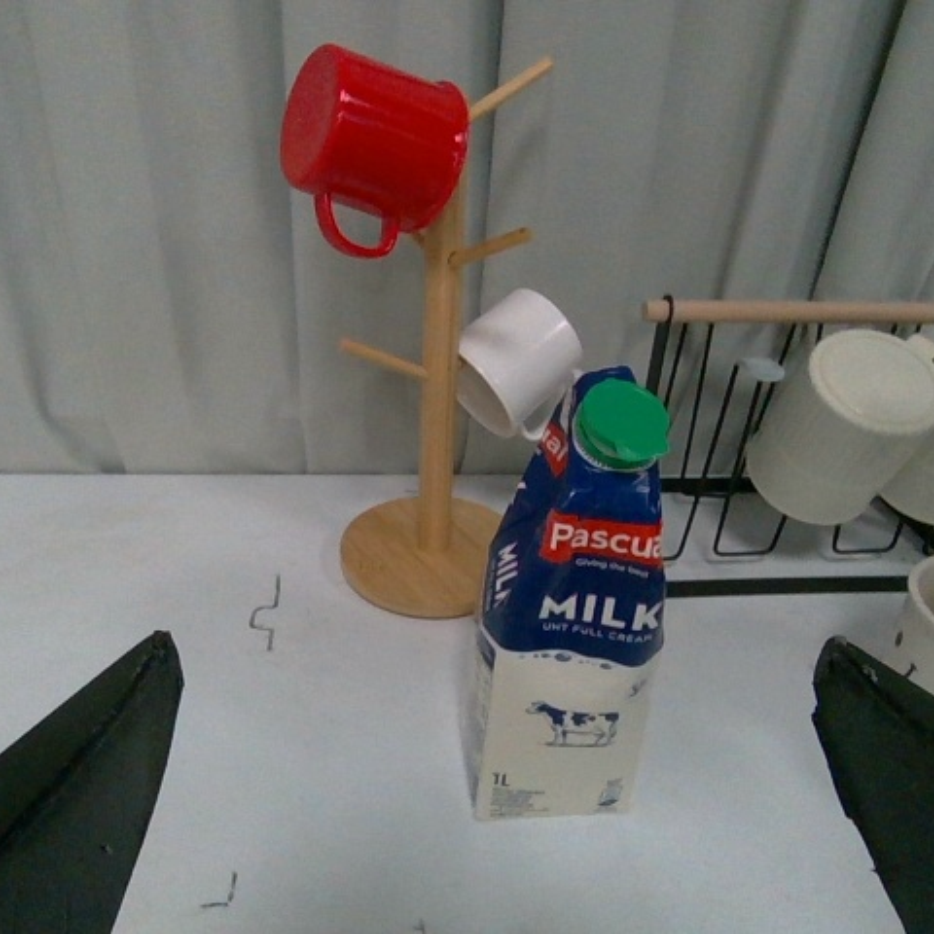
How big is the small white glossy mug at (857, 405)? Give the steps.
Real span ≈ 12.5 cm
Edge pixels: (773, 504), (917, 337)
Span in the image = √((917 − 773)² + (504 − 337)²) = 221 px
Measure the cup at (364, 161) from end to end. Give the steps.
Real span ≈ 8.5 cm
Edge pixels: (336, 248), (395, 71)
Span in the image = √((395 − 336)² + (248 − 71)²) = 187 px
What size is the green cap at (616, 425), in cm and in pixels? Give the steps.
Real span ≈ 3.1 cm
Edge pixels: (576, 425), (668, 425)
Span in the image = 668 − 576 = 92 px
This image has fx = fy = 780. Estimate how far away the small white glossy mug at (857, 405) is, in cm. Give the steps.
Depth = focal length × real span ÷ span in the image = 780 × 12.5 ÷ 221 = 44.1 cm
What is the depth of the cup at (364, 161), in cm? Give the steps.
Depth = focal length × real span ÷ span in the image = 780 × 8.5 ÷ 187 = 35.5 cm
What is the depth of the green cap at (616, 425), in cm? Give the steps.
Depth = focal length × real span ÷ span in the image = 780 × 3.1 ÷ 92 = 26.3 cm
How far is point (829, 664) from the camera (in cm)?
9.7
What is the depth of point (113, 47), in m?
0.44
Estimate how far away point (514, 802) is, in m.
0.36
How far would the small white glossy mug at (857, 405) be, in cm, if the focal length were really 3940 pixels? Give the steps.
Depth = focal length × real span ÷ span in the image = 3940 × 12.5 ÷ 221 = 222.9 cm
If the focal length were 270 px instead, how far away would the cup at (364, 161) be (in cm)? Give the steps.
Depth = focal length × real span ÷ span in the image = 270 × 8.5 ÷ 187 = 12.3 cm
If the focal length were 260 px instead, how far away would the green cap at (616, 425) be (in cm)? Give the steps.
Depth = focal length × real span ÷ span in the image = 260 × 3.1 ÷ 92 = 8.8 cm
